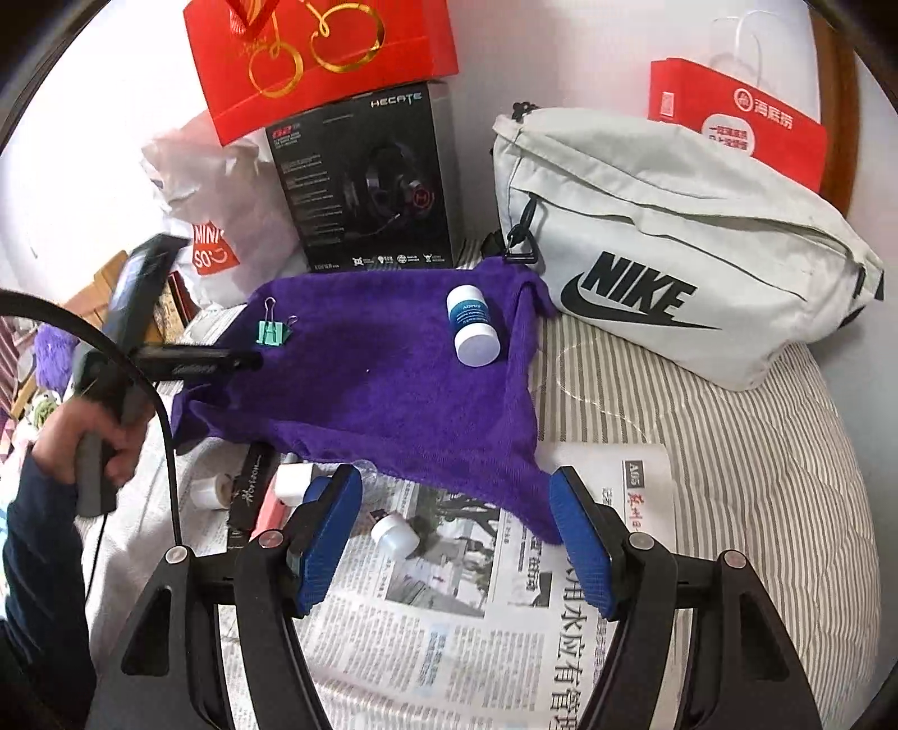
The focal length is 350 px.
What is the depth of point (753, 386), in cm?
23.3
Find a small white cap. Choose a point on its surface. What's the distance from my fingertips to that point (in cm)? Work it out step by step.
Where the fingertips would meet: pixel (459, 479), depth ≈ 12.9 cm
Small white cap: pixel (478, 346), depth ≈ 27.5 cm
Ahead = object depth - fingertip depth = 27.5 - 12.9 = 14.6 cm
Right of the fingertips ≈ 1.6 cm
Down from the fingertips ≈ -6.7 cm
Distance = √(ahead² + right² + down²) = √(14.6² + 1.6² + (-6.7)²) = 16.1 cm
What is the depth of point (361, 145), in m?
0.304
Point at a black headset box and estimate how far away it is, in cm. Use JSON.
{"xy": [366, 165], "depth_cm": 32.4}
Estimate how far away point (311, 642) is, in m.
0.155
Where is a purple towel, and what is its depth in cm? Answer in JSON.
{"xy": [369, 378], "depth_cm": 29.6}
